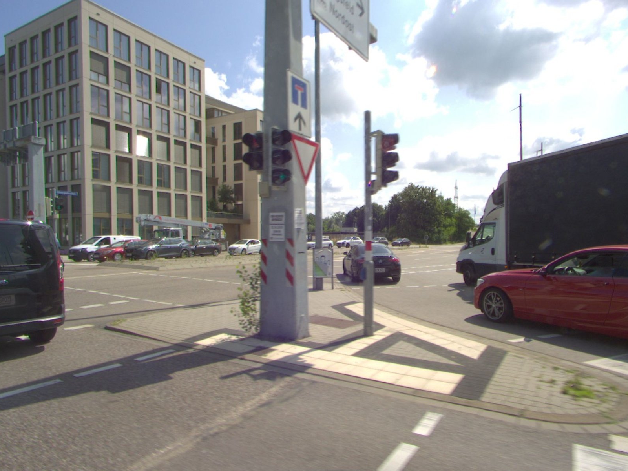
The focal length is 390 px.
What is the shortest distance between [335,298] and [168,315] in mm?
4202

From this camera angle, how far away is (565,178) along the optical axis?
937 cm

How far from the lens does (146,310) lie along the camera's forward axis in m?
8.88

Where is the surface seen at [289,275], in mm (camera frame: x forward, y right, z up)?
(5853, -356, -585)

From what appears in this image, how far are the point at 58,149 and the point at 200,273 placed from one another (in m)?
40.0

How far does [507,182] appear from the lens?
11.2 metres

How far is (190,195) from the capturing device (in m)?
55.4

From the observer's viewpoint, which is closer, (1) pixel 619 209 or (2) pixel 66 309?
(2) pixel 66 309

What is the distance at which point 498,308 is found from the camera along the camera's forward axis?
22.5 feet

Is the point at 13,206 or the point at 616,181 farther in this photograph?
the point at 13,206

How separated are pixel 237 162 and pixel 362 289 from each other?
61.9 metres

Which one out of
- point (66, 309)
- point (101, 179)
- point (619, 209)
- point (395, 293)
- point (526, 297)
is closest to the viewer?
point (66, 309)

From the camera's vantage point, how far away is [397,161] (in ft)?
19.3

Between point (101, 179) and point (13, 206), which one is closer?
point (101, 179)

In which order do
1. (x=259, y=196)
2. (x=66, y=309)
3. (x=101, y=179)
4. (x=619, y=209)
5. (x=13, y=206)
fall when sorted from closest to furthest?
1. (x=66, y=309)
2. (x=619, y=209)
3. (x=101, y=179)
4. (x=13, y=206)
5. (x=259, y=196)

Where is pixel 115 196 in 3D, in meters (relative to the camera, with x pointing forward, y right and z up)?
(46.15, -22.98, 4.36)

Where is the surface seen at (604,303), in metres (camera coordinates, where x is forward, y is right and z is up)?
(5.29, 4.16, -0.93)

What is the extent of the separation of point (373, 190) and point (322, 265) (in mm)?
6328

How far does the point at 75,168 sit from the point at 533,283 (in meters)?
50.0

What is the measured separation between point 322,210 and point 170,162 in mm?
45661

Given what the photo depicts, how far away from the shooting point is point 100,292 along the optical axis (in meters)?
11.5

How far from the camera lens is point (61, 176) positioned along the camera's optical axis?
46.6 metres

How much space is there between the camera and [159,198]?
51472mm
